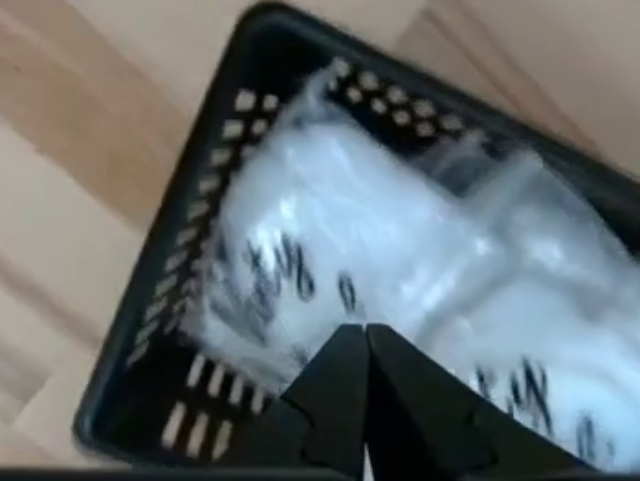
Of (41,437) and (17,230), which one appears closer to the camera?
(17,230)

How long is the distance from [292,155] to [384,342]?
5.3cm

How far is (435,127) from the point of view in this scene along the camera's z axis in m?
0.142

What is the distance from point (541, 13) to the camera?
0.165 meters

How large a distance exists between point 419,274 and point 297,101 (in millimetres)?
47

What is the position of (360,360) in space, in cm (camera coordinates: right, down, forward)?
(0.6, 1.8, 8.8)

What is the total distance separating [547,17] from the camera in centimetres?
16.6

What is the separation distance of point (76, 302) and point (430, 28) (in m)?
0.136

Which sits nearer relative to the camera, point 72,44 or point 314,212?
point 314,212

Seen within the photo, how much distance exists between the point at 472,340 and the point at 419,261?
0.020 meters

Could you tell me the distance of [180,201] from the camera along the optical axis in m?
0.130

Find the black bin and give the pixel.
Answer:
[162,318]

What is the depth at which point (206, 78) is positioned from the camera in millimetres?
170

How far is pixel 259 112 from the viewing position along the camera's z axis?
0.137 m

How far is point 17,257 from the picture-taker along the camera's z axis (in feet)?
0.607

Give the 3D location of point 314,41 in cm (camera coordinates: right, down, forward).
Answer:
(-0.1, -4.1, 12.4)

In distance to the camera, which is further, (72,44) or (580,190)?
(72,44)

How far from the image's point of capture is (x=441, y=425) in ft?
0.223
